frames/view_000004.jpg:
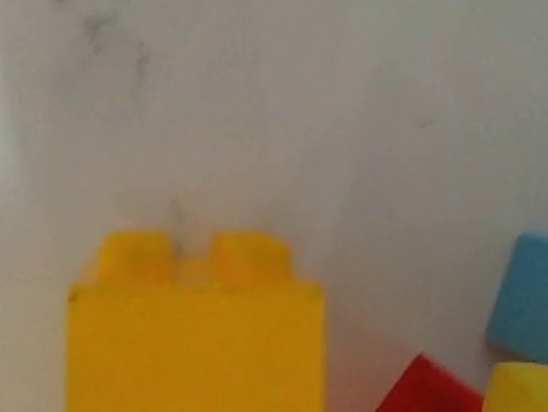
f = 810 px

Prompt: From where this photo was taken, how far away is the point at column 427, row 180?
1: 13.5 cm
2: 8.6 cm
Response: 1

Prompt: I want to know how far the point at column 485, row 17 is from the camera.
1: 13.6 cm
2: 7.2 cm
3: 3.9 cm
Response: 1

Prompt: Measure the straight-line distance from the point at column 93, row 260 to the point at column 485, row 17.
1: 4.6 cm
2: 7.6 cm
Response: 2

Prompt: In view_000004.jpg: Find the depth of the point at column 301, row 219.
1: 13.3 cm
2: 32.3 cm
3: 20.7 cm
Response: 1

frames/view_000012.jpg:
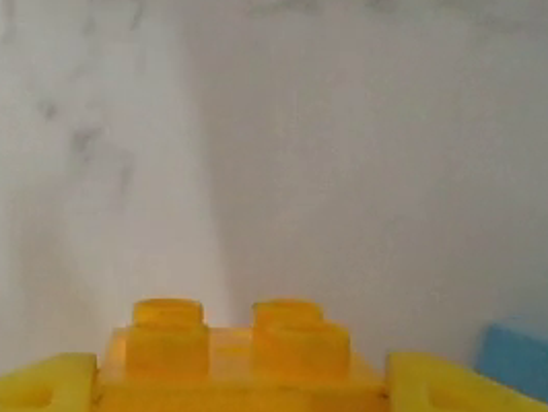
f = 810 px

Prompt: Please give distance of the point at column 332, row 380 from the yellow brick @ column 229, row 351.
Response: 1.6 cm.

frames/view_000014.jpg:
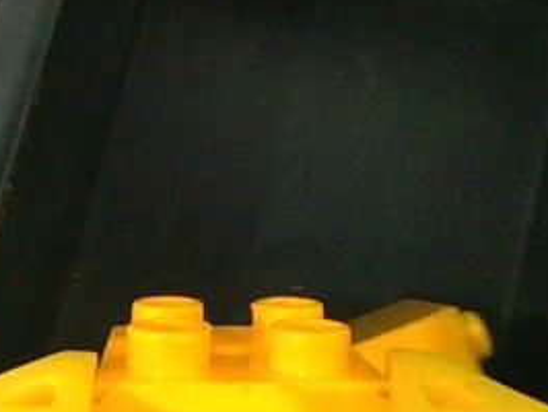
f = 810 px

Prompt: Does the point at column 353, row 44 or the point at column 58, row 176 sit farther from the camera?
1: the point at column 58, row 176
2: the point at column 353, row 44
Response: 2

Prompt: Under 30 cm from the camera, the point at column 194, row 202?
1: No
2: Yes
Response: 2

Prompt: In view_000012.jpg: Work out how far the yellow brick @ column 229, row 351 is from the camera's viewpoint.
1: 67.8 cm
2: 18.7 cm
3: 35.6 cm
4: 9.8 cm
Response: 4

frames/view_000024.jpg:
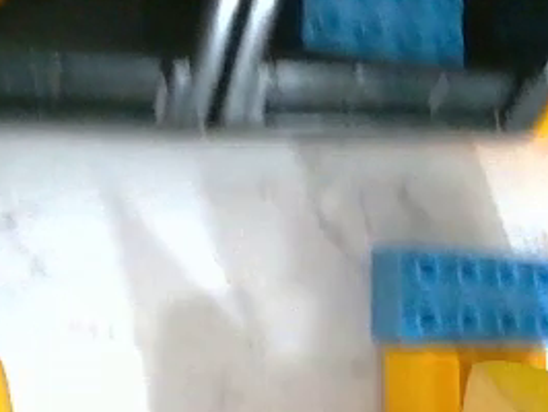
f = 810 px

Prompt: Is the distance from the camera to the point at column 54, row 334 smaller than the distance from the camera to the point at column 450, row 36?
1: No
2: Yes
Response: 2

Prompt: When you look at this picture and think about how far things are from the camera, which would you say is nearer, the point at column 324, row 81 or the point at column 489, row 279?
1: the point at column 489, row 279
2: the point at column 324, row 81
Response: 2

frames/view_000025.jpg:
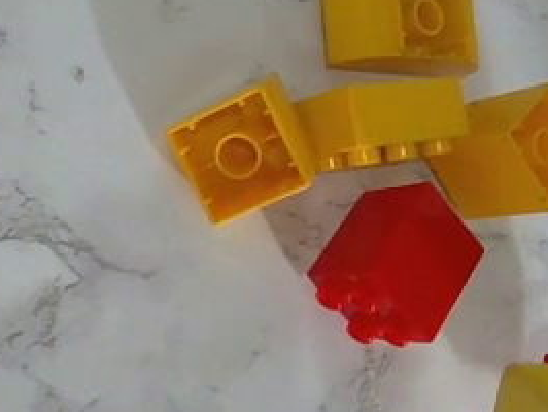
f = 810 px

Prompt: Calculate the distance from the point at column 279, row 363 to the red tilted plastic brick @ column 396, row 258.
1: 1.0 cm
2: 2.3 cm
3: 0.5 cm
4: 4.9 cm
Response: 4

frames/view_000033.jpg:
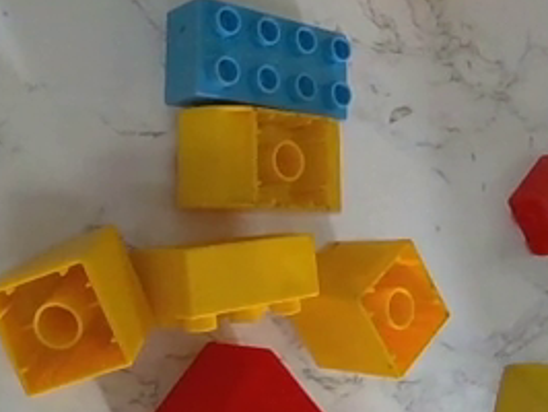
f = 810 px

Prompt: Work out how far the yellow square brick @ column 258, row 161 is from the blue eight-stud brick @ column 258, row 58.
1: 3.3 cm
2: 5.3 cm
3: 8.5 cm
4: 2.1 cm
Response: 1

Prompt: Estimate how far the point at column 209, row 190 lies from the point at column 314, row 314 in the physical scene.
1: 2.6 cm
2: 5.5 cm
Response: 2

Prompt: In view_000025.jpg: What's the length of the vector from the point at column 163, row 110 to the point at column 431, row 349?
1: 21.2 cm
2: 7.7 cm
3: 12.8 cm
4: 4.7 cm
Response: 3

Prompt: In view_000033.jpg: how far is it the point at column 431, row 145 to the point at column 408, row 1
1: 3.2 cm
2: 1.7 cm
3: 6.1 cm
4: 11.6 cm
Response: 3

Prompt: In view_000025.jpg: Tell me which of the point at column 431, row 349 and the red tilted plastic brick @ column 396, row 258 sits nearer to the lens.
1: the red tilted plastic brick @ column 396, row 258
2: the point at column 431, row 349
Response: 1

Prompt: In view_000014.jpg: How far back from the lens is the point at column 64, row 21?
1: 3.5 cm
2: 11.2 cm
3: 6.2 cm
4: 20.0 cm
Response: 2

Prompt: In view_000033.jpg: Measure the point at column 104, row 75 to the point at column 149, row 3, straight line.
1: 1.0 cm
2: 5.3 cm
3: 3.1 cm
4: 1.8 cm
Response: 3

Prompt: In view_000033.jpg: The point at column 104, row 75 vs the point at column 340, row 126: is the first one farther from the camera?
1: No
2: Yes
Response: 1

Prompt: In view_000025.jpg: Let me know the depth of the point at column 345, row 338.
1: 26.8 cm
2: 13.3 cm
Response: 1

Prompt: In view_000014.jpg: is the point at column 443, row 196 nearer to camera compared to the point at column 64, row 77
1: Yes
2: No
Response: 2

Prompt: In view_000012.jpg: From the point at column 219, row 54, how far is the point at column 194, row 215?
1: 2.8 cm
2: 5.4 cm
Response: 1

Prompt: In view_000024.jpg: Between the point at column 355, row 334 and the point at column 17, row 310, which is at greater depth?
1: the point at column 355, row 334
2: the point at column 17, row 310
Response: 1

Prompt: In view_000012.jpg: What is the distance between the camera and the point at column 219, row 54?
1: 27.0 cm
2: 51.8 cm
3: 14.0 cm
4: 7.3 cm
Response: 3

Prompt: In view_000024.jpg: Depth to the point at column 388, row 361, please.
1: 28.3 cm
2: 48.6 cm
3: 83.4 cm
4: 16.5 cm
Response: 1

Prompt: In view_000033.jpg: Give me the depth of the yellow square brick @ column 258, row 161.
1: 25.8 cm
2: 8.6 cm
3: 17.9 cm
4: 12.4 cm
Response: 1

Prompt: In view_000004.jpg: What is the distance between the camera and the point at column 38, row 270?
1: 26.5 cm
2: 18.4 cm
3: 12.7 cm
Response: 3

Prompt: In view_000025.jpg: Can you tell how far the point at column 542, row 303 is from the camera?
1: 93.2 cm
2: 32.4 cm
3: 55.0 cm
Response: 2

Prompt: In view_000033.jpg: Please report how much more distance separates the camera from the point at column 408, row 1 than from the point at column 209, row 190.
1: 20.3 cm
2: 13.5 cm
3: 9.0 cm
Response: 3

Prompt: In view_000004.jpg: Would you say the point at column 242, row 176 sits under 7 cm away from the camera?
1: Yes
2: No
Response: 2

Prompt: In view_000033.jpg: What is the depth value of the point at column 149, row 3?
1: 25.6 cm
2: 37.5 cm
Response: 1

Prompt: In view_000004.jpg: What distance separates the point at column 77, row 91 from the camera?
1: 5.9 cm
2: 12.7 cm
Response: 2

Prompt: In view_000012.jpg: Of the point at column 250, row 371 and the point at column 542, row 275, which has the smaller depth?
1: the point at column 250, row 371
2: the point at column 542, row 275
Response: 1

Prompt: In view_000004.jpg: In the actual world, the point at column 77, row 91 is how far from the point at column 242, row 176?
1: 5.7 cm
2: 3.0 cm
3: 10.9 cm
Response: 2

